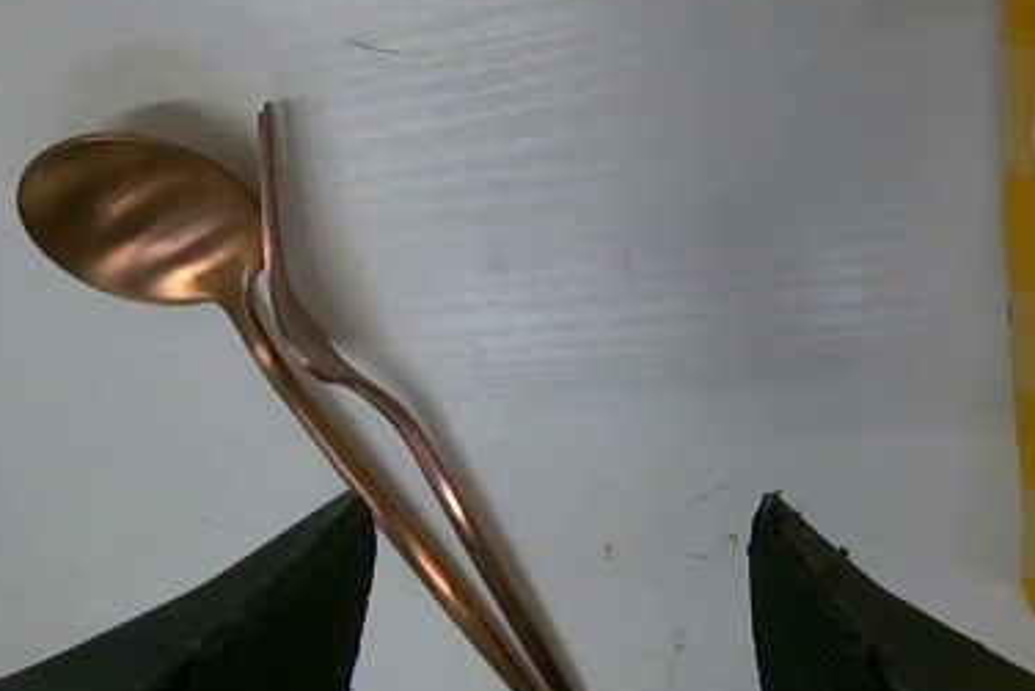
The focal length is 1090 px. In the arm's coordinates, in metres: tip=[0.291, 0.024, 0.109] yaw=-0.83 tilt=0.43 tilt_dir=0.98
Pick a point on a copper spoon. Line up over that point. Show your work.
Copper spoon: at (136, 216)
Where the gripper would land: (622, 263)
Gap right in the image ≈ -0.100 m
Gap up in the image ≈ 0.014 m
Image right, in the arm's axes = (cos(yaw), sin(yaw)) = (cos(-0.83), sin(-0.83)) = (0.675, -0.738)
Image up, in the arm's axes = (-sin(yaw), cos(yaw)) = (0.738, 0.675)
Move = gap right × image right + gap up × image up = -0.100 × (0.675, -0.738) + 0.014 × (0.738, 0.675) = (-0.057, 0.083) m
New position = tip + move = (0.291, 0.024) + (-0.057, 0.083) = (0.234, 0.107) m
Distance to move = √((-0.057)² + 0.083²) = 0.101 m
Lined up before the move (within 0.02 m)? 0.101 ≥ 0.02, so no
